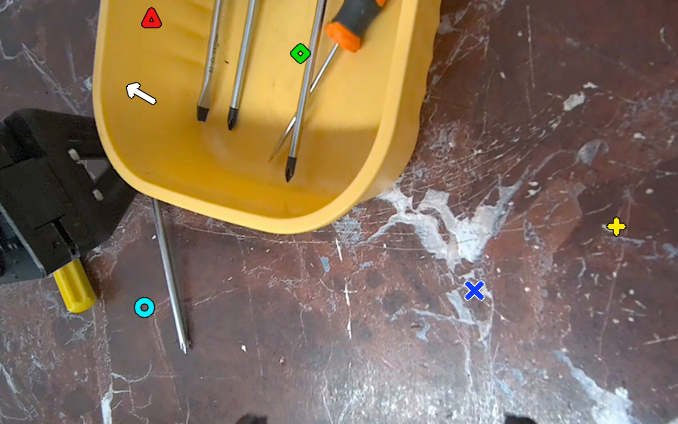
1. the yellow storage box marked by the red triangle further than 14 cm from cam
Yep.
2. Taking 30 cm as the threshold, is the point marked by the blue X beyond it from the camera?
Nope.
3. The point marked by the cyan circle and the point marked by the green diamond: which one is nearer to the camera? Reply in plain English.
Should be the point marked by the green diamond.
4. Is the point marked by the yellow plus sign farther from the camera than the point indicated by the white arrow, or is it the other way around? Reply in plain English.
My answer is the point indicated by the white arrow.
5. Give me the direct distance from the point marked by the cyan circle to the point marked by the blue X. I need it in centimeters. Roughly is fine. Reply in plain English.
The distance is about 23 cm.
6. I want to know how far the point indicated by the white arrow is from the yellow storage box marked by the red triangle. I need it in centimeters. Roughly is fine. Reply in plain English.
Roughly 4 cm.
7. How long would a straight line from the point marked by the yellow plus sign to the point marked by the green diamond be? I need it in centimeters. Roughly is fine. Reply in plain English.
That's roughly 18 cm.
